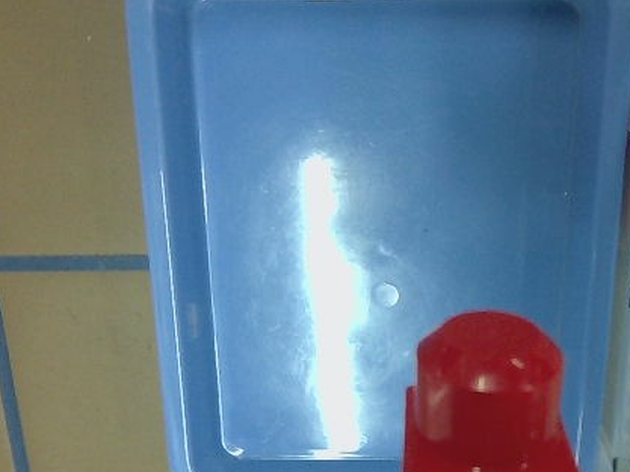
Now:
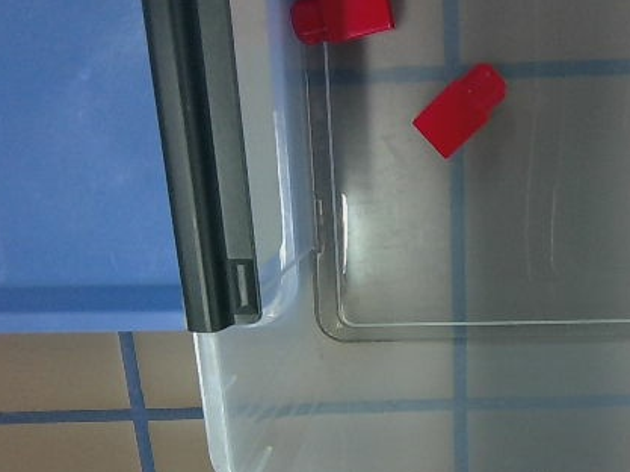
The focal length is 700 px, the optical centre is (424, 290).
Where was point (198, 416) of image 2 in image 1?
out of view
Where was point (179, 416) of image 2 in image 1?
out of view
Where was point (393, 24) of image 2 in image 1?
out of view
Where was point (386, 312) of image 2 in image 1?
out of view
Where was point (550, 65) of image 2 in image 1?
out of view
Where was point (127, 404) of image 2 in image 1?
out of view
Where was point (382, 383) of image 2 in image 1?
out of view
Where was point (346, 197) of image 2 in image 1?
out of view
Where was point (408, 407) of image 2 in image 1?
out of view
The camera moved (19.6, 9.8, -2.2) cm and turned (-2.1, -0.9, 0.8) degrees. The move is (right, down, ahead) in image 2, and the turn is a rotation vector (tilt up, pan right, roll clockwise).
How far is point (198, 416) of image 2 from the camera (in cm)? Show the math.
Same point in image 1: out of view, so can't triangulate
Depth by eye ≈ 52.1 cm
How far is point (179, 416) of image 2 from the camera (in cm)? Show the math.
Same point in image 1: out of view, so can't triangulate
Depth by eye ≈ 52.0 cm
